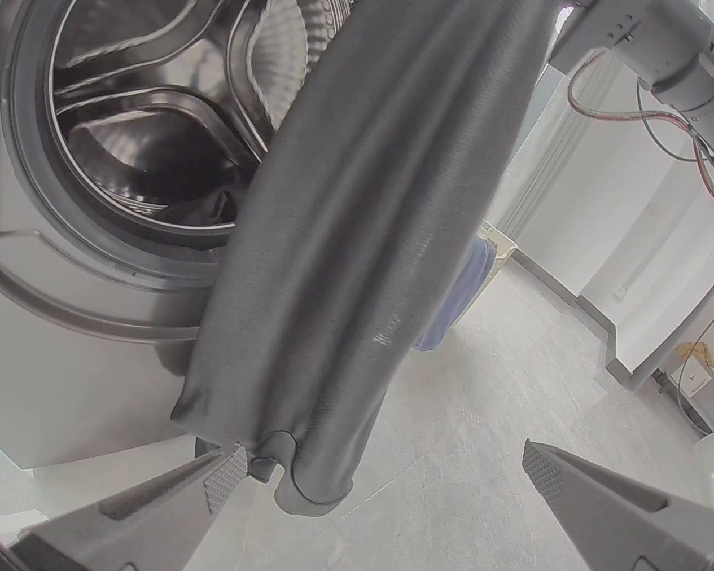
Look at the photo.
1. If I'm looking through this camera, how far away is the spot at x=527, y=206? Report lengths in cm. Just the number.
190.1
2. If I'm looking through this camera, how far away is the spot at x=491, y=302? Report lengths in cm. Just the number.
131.9
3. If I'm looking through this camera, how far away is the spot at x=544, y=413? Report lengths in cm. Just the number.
78.3
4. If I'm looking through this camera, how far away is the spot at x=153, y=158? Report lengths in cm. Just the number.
40.3
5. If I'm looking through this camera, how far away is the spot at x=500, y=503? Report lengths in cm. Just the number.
48.0
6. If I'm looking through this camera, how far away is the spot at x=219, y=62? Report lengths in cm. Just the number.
33.9
